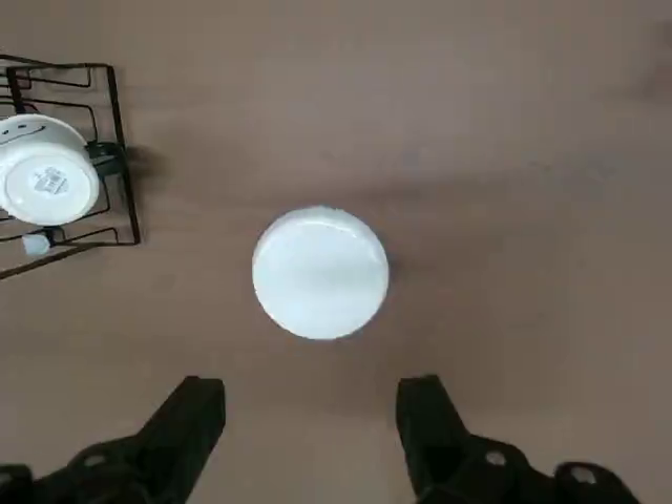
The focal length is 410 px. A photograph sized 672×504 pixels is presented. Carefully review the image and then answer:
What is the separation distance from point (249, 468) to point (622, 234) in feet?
2.085

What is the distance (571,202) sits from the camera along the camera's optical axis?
0.493 m

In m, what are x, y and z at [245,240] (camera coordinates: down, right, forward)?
(-0.020, -0.125, 0.541)

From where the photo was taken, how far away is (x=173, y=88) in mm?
495

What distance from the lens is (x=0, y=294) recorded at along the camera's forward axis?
1.955 ft

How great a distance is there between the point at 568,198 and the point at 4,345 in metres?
0.833

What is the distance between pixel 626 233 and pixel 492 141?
20.5cm

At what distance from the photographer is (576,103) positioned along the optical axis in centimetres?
46.2

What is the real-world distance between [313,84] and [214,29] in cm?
13.1

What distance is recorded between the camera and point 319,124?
0.492m

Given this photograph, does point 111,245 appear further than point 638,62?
Yes

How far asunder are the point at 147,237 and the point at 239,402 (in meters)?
0.278

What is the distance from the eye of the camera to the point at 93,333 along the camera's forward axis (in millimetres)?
601

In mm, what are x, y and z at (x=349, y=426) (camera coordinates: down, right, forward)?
(257, 15, 610)

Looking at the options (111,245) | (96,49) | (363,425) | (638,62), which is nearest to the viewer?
(638,62)

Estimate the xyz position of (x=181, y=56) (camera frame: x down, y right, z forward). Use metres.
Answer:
(-0.240, -0.190, 0.483)

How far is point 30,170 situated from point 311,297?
32.2cm

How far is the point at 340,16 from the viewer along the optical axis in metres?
0.457

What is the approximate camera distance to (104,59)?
49.2 centimetres

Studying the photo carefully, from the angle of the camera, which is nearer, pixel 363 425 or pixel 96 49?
pixel 96 49

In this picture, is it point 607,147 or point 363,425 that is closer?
point 607,147

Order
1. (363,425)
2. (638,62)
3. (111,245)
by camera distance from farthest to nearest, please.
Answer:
(363,425), (111,245), (638,62)

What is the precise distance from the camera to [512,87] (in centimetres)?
46.3
